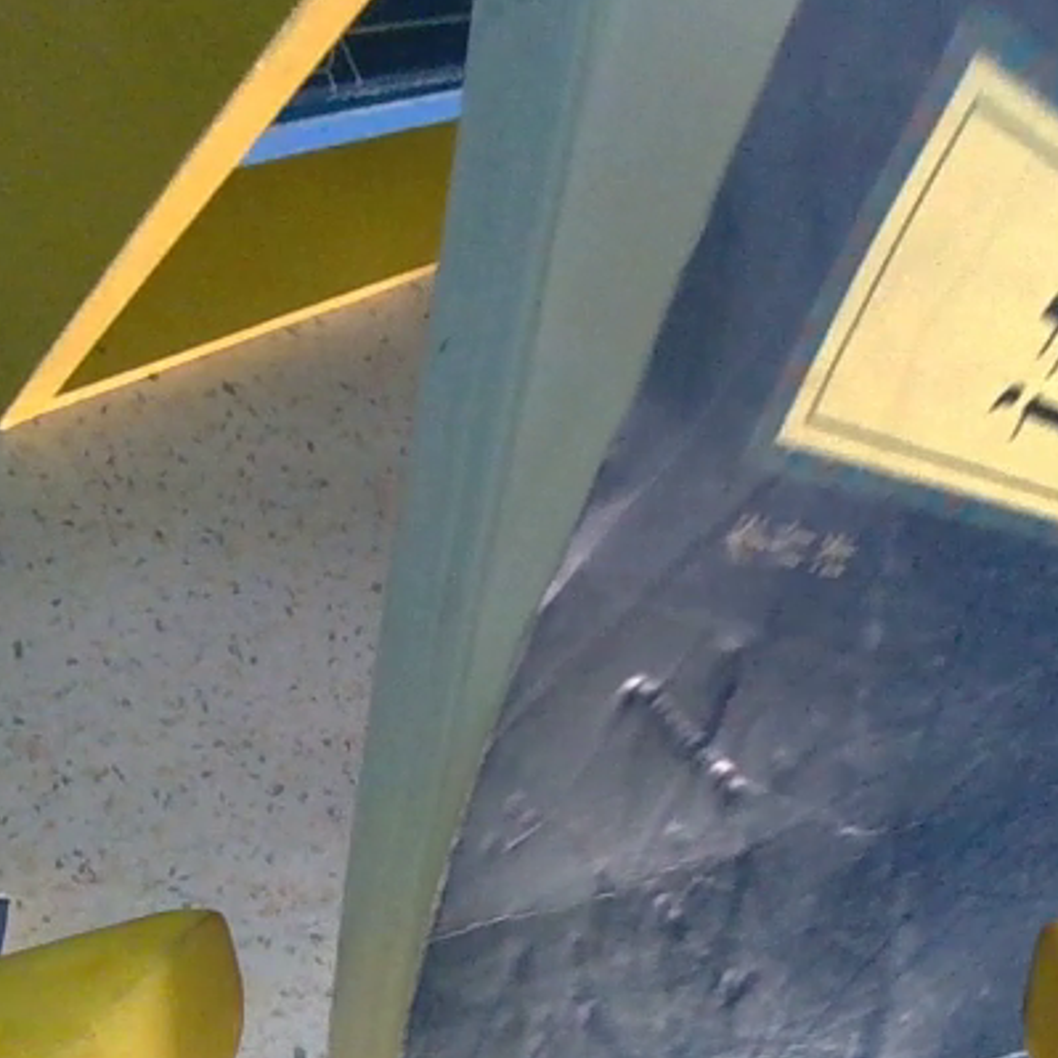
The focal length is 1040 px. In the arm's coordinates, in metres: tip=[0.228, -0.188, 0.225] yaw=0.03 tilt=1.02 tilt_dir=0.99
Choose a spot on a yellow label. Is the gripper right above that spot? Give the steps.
Yellow label: at (1048, 348)
Going straight down, the gripper lands at: (627, 971)
Error right in the picture: about 0.015 m
Error up in the picture: about 0.053 m
Picture right, in the arm's axes = (cos(yaw), sin(yaw)) = (cos(0.03), sin(0.03)) = (1.000, 0.030)
Picture up, in the arm's axes = (-sin(yaw), cos(yaw)) = (-0.030, 1.000)
Move = error right * picture right + error up * picture up = 0.015 * (1.000, 0.030) + 0.053 * (-0.030, 1.000) = (0.013, 0.053) m
Goal = tip + move = (0.228, -0.188) + (0.013, 0.053) = (0.241, -0.135) m
Length of the move = sqrt(0.013^2 + 0.053^2) = 0.055 m
Lined up (within 0.02 m)? 0.055 >= 0.02, so no
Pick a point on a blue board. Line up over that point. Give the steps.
Blue board: at (841, 727)
Going straight down, the gripper lands at: (627, 971)
Error right in the picture: about 0.016 m
Error up in the picture: about 0.023 m
Picture right, in the arm's axes = (cos(yaw), sin(yaw)) = (cos(0.03), sin(0.03)) = (1.000, 0.030)
Picture up, in the arm's axes = (-sin(yaw), cos(yaw)) = (-0.030, 1.000)
Move = error right * picture right + error up * picture up = 0.016 * (1.000, 0.030) + 0.023 * (-0.030, 1.000) = (0.015, 0.023) m
Goal = tip + move = (0.228, -0.188) + (0.015, 0.023) = (0.243, -0.165) m
Length of the move = sqrt(0.015^2 + 0.023^2) = 0.027 m
Lined up before moving (within 0.02 m)? 0.027 >= 0.02, so no
